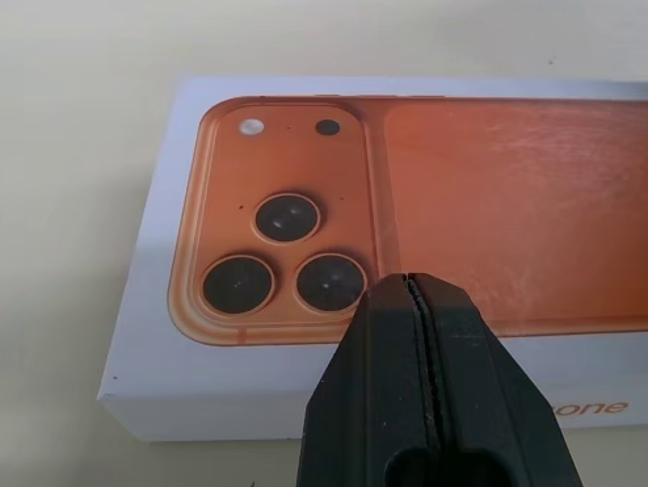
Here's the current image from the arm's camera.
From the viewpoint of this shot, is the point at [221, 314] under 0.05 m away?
no

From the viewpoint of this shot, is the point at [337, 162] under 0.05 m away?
no

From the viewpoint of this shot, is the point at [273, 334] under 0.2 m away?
yes

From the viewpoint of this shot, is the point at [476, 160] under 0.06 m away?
no

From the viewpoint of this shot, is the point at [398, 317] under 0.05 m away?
no

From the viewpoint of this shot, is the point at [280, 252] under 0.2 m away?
yes

